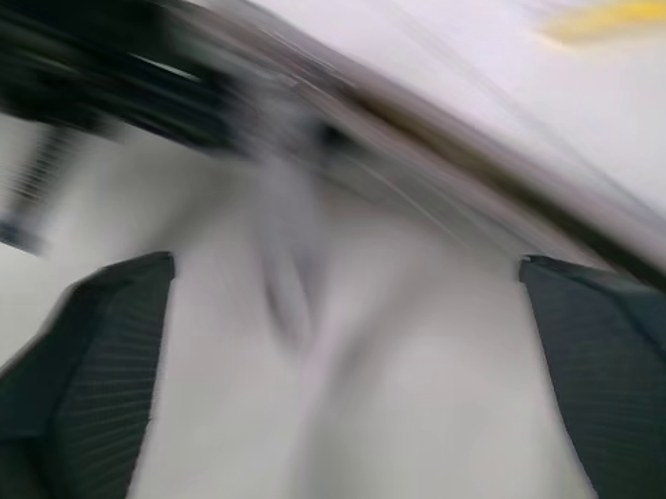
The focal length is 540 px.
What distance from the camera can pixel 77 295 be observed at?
73mm

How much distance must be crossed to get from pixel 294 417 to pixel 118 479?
96mm

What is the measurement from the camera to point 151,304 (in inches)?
3.32

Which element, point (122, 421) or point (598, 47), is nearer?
point (122, 421)

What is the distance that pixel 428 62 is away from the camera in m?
0.280

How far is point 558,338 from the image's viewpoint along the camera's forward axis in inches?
3.50

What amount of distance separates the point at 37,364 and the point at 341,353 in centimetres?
12.2

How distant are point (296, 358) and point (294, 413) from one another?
1.7 centimetres

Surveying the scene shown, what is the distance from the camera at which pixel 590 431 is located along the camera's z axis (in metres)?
0.080

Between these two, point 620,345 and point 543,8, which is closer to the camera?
point 620,345

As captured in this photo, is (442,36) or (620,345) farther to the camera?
(442,36)

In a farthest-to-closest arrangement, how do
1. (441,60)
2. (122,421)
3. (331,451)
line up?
1. (441,60)
2. (331,451)
3. (122,421)

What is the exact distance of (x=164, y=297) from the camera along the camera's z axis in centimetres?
9.2

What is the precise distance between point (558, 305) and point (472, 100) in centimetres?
20.2

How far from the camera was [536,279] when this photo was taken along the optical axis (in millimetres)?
97

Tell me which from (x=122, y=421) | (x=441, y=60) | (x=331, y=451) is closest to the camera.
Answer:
(x=122, y=421)

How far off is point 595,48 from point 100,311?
329 millimetres

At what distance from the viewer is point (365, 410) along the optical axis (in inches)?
6.70

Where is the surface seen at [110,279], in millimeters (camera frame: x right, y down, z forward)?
(-33, 5, 79)

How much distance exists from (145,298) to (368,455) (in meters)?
0.105

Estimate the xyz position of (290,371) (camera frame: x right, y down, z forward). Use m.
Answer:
(-0.013, 0.038, 0.169)

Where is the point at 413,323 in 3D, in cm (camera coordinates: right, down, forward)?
(2.7, 2.5, 18.5)

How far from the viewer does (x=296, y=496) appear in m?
0.152
